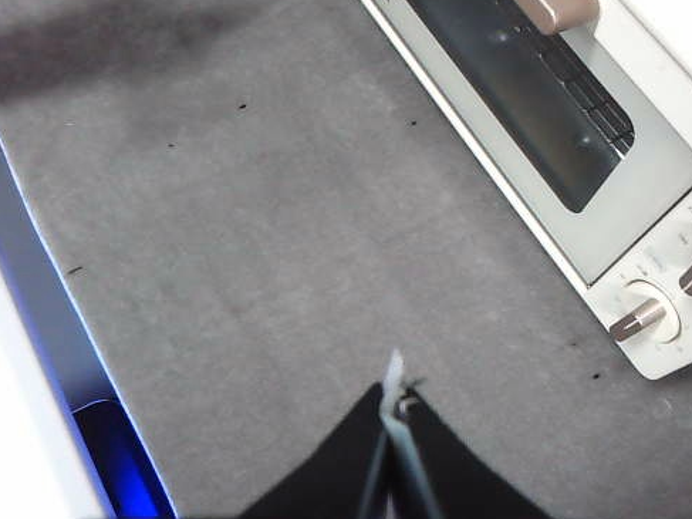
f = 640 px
Prompt: Of the two, the oven at pixel [596, 121] and the spot at [316, 511], which one is farther back? Tell me briefly.
Response: the oven at pixel [596, 121]

Prompt: Tell me if the spot at [550, 134] is beyond 20 inches from the camera.
Response: No.

Prompt: Estimate the true distance between the oven at pixel [596, 121] and the spot at [543, 494]. Tell me briefly.
Response: I'd say 8.4 inches.

